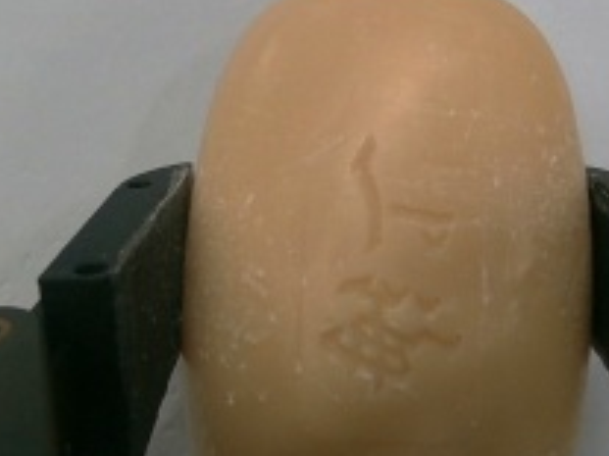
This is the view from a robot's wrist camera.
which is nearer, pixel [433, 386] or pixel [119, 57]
pixel [433, 386]

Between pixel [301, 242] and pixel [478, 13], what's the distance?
4.3 centimetres

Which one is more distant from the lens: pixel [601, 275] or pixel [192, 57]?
pixel [192, 57]

